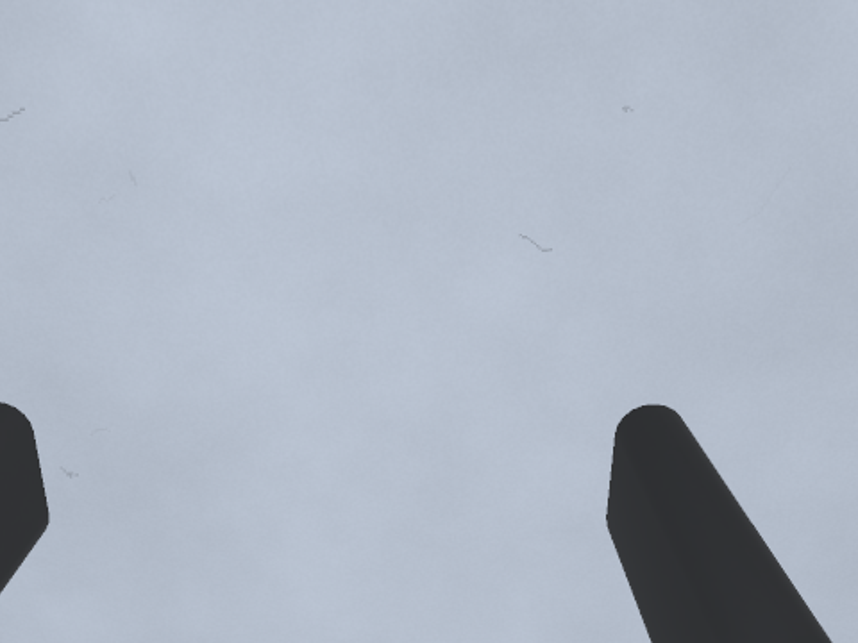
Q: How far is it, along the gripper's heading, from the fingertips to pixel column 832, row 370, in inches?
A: 2.7 inches
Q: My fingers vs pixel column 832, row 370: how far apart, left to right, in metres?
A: 0.095 metres to the right
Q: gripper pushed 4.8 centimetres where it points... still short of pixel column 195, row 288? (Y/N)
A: Y
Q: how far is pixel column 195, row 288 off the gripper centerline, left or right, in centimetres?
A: 3.2 centimetres to the left
